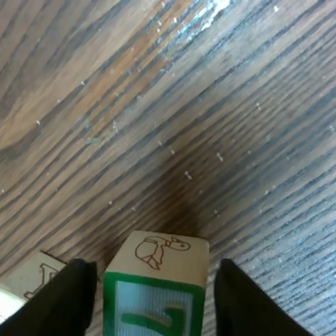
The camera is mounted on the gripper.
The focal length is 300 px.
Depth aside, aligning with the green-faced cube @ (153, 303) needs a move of 0.003 m right and 0.001 m down.
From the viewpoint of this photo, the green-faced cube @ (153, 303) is 0.087 m away.
